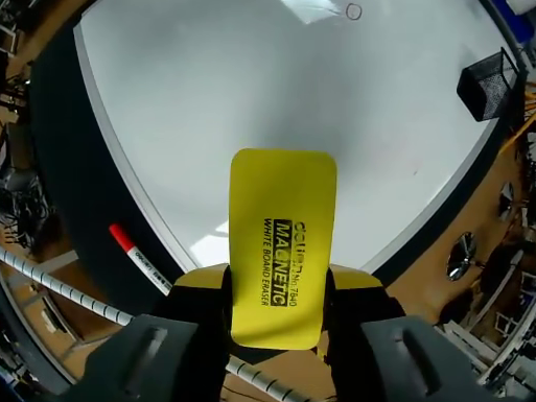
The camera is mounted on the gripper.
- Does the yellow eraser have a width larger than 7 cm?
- No.
